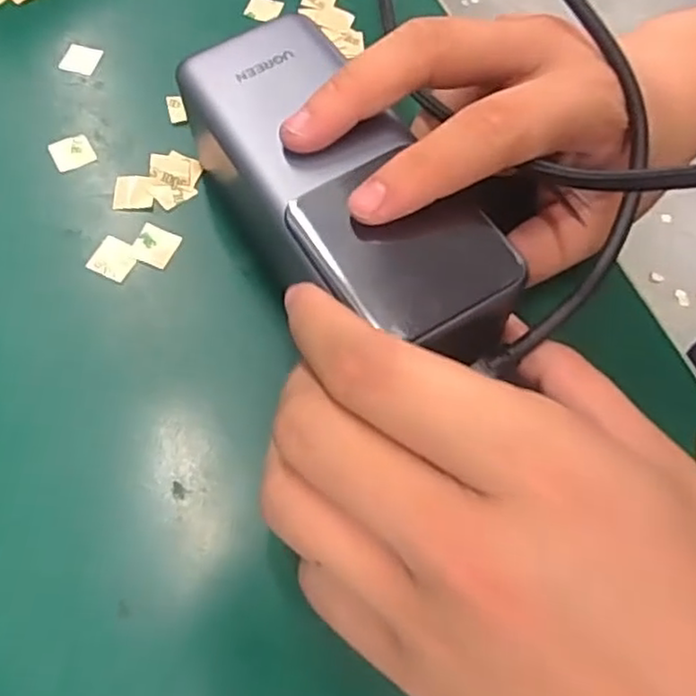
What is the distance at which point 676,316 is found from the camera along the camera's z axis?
1.163 m

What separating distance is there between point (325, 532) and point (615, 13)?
159.9cm

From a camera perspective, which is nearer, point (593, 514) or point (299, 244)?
point (593, 514)

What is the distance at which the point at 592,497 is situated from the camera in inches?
5.82

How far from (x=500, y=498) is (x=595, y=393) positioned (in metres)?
0.069

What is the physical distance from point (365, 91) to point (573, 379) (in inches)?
4.04

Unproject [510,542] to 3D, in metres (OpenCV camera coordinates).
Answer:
(0.032, 0.038, 0.148)

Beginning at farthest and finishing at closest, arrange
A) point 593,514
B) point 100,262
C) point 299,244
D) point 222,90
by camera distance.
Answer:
point 100,262, point 222,90, point 299,244, point 593,514

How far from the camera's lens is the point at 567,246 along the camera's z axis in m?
0.242

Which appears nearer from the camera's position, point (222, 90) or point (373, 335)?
point (373, 335)

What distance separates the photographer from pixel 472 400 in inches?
6.01

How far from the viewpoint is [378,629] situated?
0.564 feet

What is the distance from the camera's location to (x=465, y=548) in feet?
0.493

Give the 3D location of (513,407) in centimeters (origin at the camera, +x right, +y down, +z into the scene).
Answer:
(3.5, 1.2, 15.3)

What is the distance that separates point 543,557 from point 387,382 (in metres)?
0.045

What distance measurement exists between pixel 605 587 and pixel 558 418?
0.033 m

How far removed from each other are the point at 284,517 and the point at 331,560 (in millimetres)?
14

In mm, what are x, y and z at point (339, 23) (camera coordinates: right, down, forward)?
(-4, -150, 302)

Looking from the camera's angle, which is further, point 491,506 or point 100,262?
point 100,262

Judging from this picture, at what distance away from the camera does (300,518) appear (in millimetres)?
169

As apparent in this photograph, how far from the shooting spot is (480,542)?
0.491ft

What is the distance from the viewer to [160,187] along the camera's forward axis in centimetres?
25.3

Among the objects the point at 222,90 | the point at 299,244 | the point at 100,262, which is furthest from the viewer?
the point at 100,262
